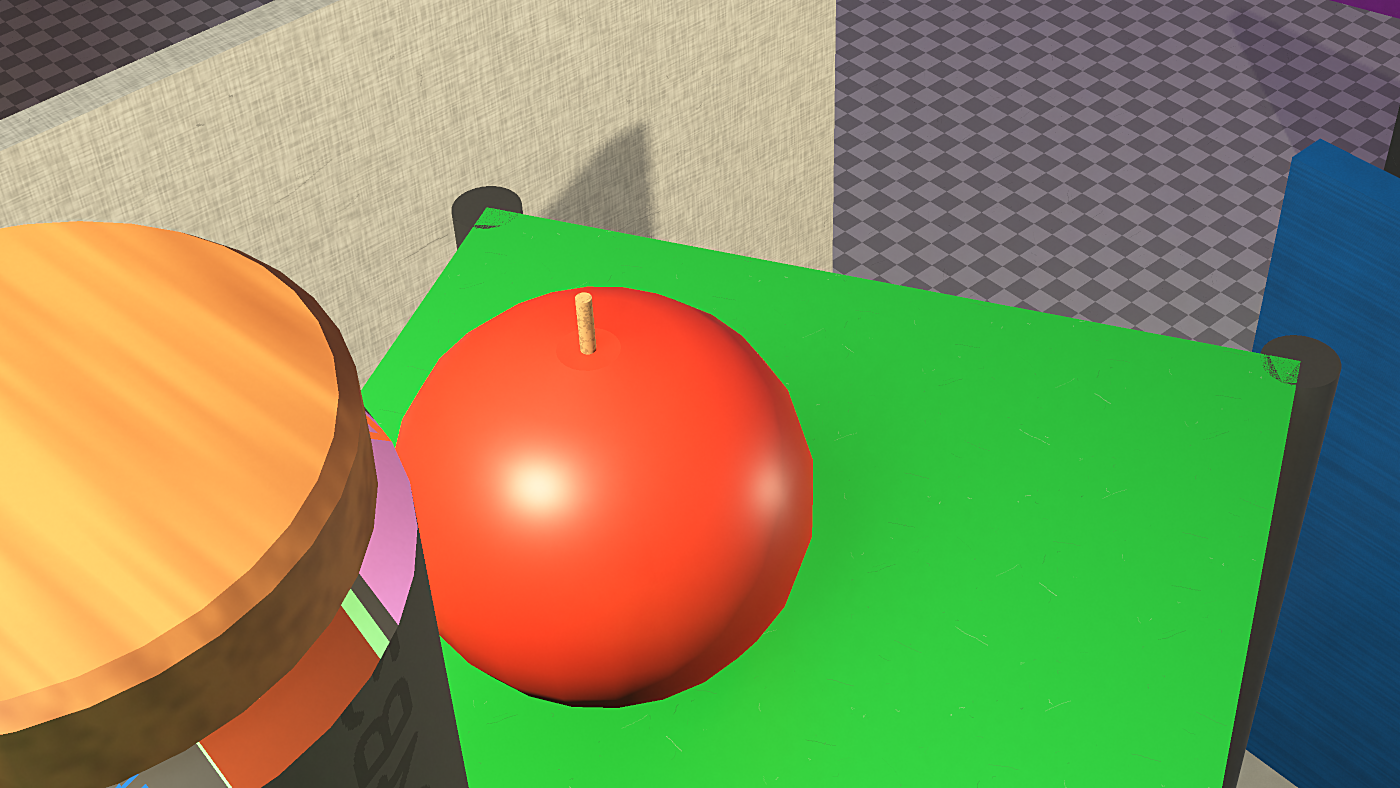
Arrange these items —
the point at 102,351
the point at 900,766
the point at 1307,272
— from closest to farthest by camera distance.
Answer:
the point at 102,351
the point at 900,766
the point at 1307,272

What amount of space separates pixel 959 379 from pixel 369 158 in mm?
574

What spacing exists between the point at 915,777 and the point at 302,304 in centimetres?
15.2

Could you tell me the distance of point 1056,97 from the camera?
9.938 feet

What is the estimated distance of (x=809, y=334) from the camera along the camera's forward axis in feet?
1.301

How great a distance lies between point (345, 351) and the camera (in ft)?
0.666

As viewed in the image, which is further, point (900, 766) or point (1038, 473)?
point (1038, 473)

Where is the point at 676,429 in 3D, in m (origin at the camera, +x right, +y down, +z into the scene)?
(-0.003, 0.005, 0.292)

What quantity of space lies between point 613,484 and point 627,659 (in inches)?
1.12

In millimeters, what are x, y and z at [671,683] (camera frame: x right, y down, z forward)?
(-4, 45, 305)

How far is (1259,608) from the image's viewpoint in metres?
0.424

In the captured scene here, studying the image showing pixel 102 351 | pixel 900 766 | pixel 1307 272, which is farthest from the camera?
pixel 1307 272

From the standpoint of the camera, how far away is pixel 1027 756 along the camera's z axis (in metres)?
0.318

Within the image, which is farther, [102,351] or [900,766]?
[900,766]

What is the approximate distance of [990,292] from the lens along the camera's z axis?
8.836 feet

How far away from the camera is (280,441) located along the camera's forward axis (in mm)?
191

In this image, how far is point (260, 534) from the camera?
182 mm

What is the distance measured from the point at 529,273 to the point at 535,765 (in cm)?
12.7

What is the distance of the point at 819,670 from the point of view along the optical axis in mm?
333

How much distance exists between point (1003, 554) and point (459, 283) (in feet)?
0.433

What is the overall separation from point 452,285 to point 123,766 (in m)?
0.242

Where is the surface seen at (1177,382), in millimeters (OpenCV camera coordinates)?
(93, -2, 382)

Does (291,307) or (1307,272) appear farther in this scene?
(1307,272)
